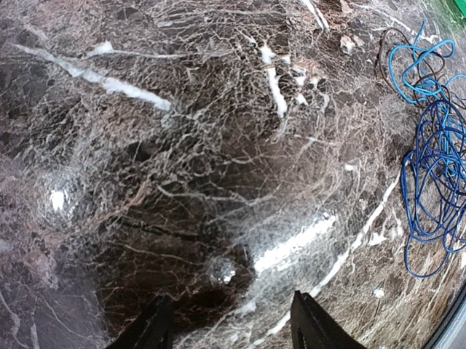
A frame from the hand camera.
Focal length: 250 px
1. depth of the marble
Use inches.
4.2
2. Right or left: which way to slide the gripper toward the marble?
left
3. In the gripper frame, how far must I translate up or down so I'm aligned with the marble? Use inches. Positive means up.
+1.9
